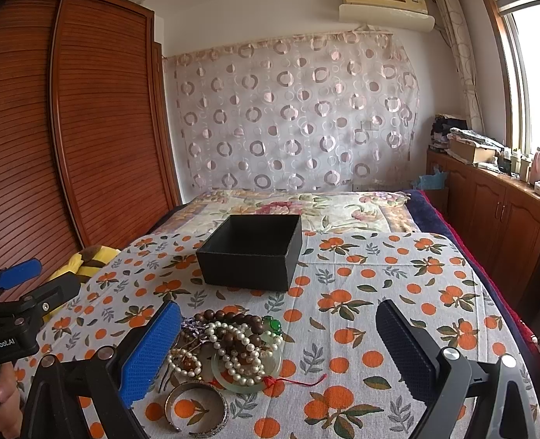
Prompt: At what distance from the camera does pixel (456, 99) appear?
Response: 1.535 metres.

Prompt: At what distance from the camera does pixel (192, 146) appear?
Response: 2.224 metres.

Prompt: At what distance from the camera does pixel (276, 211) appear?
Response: 1.276 metres.

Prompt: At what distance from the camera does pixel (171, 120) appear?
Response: 2.146 metres.

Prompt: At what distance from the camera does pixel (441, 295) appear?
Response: 0.242 metres.

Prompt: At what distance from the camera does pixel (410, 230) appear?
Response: 0.942 metres.

